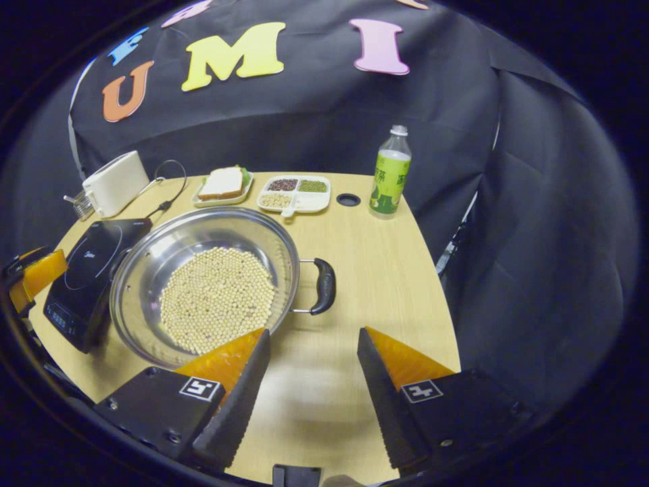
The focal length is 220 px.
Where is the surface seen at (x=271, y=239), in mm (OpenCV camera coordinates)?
(-74, -7, 297)

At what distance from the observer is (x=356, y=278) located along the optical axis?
1.088 ft

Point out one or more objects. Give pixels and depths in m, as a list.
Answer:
- desk [387,271]: 0.343 m

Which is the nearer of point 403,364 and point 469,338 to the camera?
point 403,364

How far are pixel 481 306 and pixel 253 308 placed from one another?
2.642 ft

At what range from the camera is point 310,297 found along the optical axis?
0.302 meters

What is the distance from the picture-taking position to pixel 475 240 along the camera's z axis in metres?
0.738

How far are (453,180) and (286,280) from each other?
0.759 meters

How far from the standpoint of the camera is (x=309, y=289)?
313mm

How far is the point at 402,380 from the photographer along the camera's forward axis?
3.00 inches

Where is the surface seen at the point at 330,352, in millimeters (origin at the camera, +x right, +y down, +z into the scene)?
(9, 154, 240)

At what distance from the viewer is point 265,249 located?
30.8cm

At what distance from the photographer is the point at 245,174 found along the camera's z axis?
1.754ft

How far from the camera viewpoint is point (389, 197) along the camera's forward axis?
1.333 ft

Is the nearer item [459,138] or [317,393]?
[317,393]

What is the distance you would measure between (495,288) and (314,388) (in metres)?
0.715

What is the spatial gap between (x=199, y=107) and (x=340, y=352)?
0.842 m

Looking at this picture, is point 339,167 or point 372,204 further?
point 339,167
